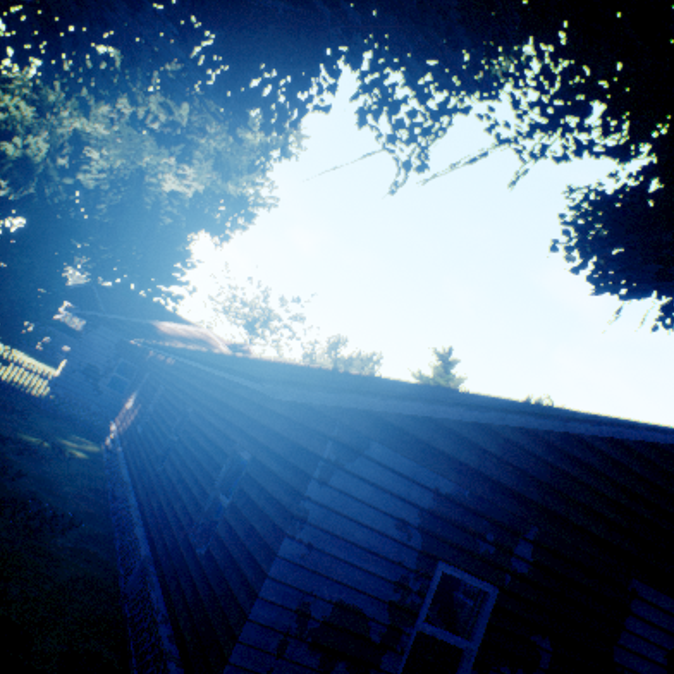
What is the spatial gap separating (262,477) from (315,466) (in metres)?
1.45

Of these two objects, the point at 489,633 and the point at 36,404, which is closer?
the point at 489,633

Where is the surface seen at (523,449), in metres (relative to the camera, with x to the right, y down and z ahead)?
(2.53, 1.50, 7.95)

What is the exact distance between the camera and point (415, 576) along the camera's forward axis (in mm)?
7243

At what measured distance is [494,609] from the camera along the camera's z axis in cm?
776

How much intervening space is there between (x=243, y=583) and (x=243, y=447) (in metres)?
2.51

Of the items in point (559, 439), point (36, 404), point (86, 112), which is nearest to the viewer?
point (86, 112)

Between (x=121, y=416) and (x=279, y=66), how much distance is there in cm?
1810

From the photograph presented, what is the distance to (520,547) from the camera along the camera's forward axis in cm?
794

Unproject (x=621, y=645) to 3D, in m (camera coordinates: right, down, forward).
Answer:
(4.05, 4.37, 8.72)

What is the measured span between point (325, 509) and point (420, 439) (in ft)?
4.89

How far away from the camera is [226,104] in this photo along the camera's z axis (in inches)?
336

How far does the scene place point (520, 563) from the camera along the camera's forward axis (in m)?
7.93

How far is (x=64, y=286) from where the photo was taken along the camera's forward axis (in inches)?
798

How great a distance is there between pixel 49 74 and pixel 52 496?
43.4ft

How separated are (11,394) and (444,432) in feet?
76.4

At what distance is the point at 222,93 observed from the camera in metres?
8.46

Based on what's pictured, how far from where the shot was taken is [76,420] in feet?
83.7

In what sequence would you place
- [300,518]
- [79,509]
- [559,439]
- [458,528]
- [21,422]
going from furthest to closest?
[21,422] → [79,509] → [559,439] → [458,528] → [300,518]

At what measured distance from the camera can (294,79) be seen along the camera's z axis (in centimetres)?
895

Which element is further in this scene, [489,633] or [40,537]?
[40,537]

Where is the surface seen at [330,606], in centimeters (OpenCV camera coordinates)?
(-10, 307, 677)

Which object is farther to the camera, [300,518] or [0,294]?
[0,294]
